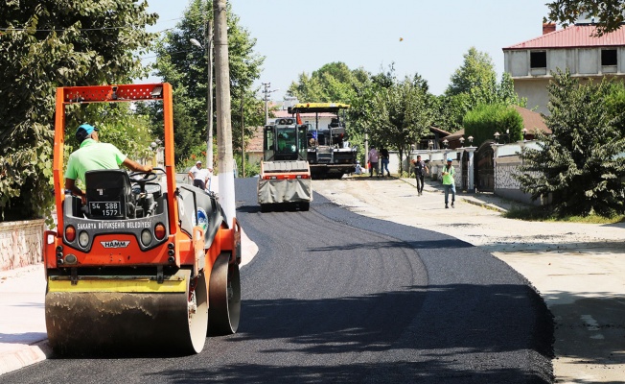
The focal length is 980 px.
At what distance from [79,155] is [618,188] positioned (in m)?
22.1

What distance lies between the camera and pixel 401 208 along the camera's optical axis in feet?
121

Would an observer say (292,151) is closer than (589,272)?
No

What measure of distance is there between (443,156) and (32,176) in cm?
3497

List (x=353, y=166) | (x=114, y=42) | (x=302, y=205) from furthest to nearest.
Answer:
1. (x=353, y=166)
2. (x=302, y=205)
3. (x=114, y=42)

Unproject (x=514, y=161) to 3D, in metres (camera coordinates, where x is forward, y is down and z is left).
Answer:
(37.09, -1.14, -7.64)

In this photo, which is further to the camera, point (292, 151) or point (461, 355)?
point (292, 151)

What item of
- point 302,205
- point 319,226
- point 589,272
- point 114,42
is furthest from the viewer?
point 302,205

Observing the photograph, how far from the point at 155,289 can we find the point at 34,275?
8541 mm

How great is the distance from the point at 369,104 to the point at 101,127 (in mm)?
46008

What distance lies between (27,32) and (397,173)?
151ft

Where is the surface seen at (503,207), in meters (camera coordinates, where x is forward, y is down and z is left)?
(35.09, 0.57, -6.85)

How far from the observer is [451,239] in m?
23.9

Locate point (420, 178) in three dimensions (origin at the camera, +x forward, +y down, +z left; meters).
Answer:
(42.38, -0.60, -4.66)

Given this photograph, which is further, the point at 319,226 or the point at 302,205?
the point at 302,205

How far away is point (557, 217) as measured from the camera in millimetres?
29969

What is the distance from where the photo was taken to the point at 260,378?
877 cm

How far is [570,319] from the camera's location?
12383mm

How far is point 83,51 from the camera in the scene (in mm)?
20297

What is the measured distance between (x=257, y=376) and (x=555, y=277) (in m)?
8.98

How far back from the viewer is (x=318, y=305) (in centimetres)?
1355

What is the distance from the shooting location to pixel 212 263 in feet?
36.2

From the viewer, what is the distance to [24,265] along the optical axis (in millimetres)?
18781
